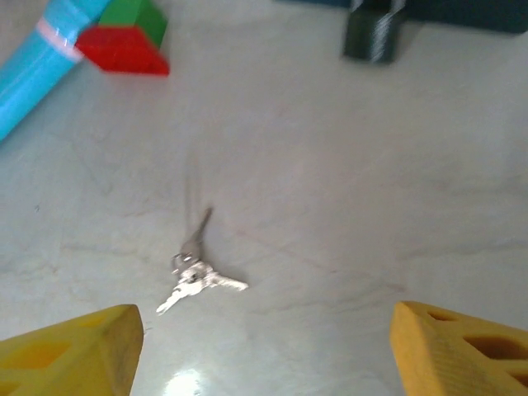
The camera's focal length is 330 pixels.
**Question:** Is the padlock at pixel (x=370, y=35) right of the gripper or left of it?
**Answer:** right

**Question:** For the tool to point directly at the padlock at pixel (x=370, y=35), does it move up or down in the camera picture?
**Answer:** up

**Question:** Ignoring left-right and up-down, how far ahead of the fingers along the gripper's axis is the padlock at pixel (x=370, y=35)? Use centimeters. Round it.
**Answer:** 14

